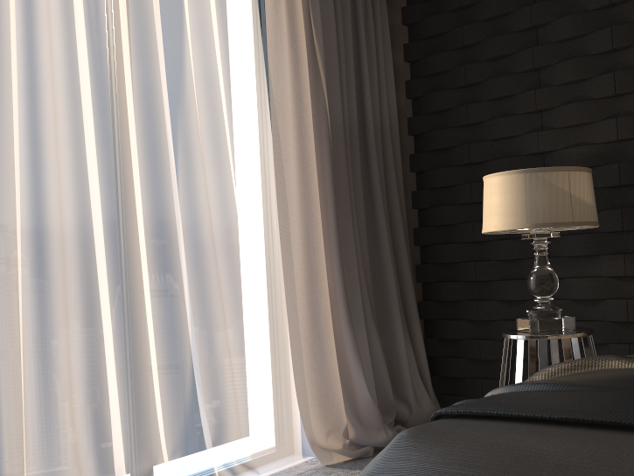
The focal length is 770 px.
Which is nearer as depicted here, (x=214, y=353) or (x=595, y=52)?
(x=214, y=353)

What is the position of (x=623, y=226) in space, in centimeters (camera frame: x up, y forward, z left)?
(5, 325, -134)

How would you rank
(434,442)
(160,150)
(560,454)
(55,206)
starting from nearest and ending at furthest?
(560,454), (434,442), (55,206), (160,150)

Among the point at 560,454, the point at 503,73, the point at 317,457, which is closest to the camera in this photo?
the point at 560,454

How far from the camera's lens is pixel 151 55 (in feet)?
9.73

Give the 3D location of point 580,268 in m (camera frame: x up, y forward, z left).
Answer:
(-0.14, 3.44, -1.21)

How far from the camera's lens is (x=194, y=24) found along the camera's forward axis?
321 cm

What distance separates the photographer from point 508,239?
3730mm

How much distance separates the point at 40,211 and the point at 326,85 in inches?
62.6

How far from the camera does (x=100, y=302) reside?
2.68 metres

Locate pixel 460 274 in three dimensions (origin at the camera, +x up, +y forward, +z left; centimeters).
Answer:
(-19, 393, -74)

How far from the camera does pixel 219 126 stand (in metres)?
3.23

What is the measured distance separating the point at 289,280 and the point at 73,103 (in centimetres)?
125

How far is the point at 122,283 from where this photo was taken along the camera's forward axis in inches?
111

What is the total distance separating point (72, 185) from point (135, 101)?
18.4 inches

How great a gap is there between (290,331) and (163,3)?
147cm

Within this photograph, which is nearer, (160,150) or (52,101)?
(52,101)

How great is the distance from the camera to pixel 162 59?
2980 millimetres

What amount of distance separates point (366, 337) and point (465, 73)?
142 centimetres

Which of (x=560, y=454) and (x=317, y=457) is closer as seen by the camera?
(x=560, y=454)

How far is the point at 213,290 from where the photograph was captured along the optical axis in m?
3.14

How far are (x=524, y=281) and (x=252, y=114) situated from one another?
58.8 inches

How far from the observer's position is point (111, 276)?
2.83 m
